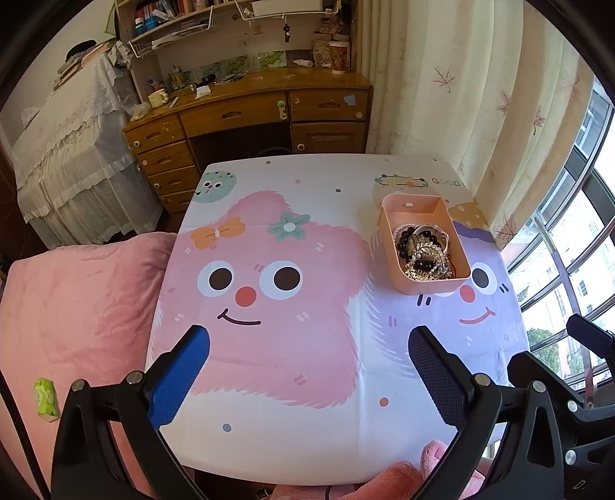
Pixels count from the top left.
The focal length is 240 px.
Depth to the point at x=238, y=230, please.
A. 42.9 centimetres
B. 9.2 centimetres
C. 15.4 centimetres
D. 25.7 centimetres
A. 42.9 centimetres

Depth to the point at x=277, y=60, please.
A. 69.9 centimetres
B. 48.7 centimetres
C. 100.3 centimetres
C. 100.3 centimetres

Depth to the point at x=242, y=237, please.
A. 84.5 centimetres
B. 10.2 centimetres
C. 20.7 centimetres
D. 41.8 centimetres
D. 41.8 centimetres

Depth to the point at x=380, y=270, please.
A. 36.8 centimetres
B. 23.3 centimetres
A. 36.8 centimetres

